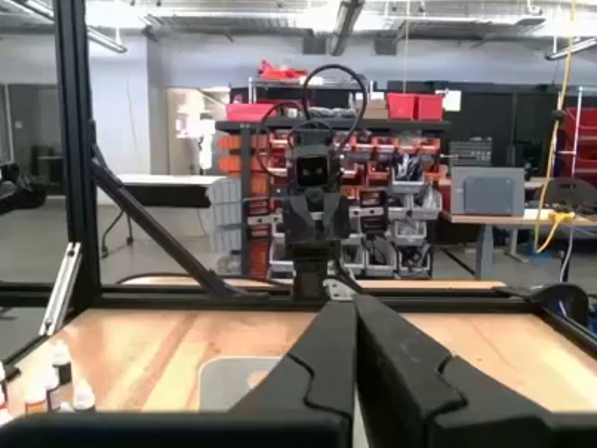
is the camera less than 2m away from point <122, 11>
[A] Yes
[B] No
[B] No

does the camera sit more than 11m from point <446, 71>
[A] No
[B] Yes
[A] No

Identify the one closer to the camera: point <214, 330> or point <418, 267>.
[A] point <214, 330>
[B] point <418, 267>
[A] point <214, 330>

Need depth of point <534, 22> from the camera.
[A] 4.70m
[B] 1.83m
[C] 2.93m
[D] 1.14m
[A] 4.70m

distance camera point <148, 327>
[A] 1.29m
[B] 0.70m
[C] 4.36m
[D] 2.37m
[B] 0.70m

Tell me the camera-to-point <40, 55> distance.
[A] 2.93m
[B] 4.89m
[B] 4.89m

